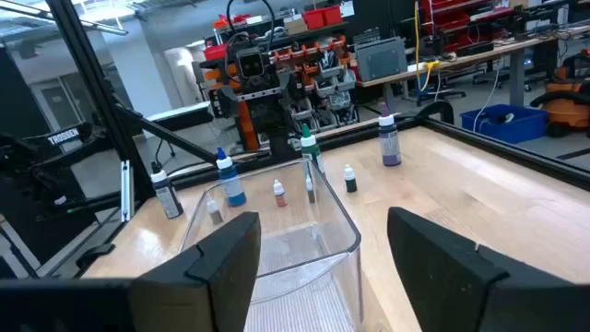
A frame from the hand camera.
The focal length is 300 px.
depth of the spot at pixel (43, 54)
Use m.
Answer: 3.22
Is the spot at pixel (466, 97) nearer the camera than the spot at pixel (448, 53), or is it the reverse?
Answer: spot at pixel (448, 53)
Need the closer of the spot at pixel (409, 260) and the spot at pixel (29, 218) to the camera.
Answer: spot at pixel (409, 260)
Which is closest to the camera between the spot at pixel (480, 126) and the spot at pixel (17, 170)?
Answer: spot at pixel (17, 170)
I'd like to know the distance between the spot at pixel (466, 97) and the spot at pixel (448, 53). Use m.
Answer: 1.35
